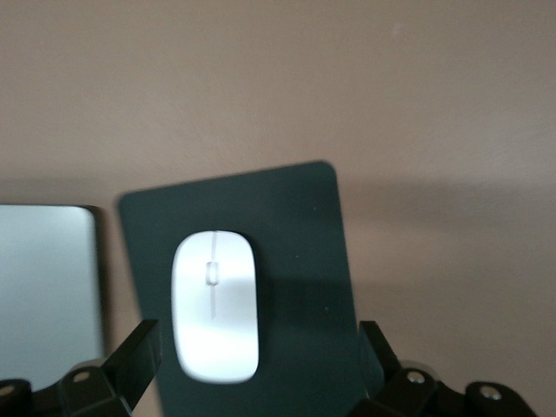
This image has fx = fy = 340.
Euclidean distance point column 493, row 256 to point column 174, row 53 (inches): 10.5
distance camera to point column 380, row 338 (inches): 5.2
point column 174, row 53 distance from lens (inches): 9.2
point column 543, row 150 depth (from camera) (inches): 8.9
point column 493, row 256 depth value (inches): 9.3
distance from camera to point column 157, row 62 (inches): 9.2
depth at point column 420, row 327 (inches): 9.7
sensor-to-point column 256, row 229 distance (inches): 9.6
